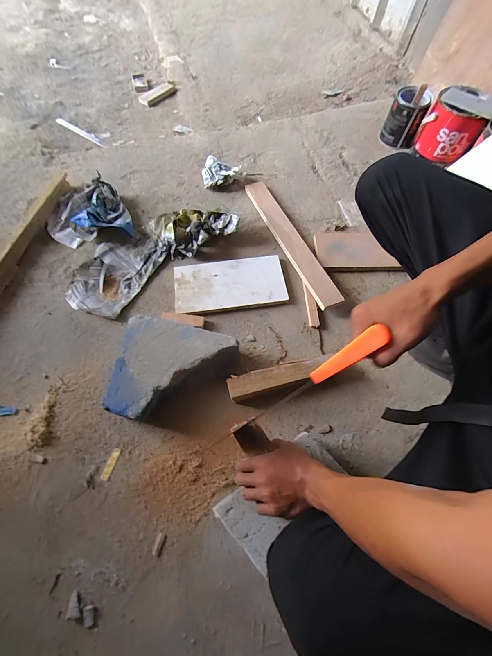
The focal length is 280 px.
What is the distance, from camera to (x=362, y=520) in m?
0.227

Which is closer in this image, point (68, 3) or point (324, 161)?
point (324, 161)

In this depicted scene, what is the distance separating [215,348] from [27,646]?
1.791ft

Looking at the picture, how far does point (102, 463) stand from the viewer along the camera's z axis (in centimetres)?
53.5

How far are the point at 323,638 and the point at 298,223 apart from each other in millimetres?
800

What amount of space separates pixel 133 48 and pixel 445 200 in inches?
60.95

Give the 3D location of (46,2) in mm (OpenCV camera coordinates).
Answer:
(-929, -1511, 1294)

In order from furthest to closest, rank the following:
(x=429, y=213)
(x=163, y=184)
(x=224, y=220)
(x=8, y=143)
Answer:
(x=8, y=143) → (x=163, y=184) → (x=224, y=220) → (x=429, y=213)

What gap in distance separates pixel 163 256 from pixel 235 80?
99.0 centimetres

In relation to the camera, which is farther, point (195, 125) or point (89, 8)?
point (89, 8)

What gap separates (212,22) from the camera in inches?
54.18

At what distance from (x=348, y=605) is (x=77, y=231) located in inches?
34.84

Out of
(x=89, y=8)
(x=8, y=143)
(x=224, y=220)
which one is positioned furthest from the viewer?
(x=89, y=8)

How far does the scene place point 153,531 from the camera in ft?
1.609

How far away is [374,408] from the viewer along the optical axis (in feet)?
1.916

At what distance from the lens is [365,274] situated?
72.6 centimetres

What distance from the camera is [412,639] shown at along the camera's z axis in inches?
9.65

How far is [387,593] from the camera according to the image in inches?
9.94

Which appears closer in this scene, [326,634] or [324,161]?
[326,634]

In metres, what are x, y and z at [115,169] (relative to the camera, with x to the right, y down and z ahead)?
(-0.399, -0.484, 0.852)

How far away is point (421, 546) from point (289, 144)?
1083 millimetres

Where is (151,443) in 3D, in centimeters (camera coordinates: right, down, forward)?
(-18.7, 22.7, 54.8)

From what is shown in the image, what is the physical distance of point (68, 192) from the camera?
0.796 meters
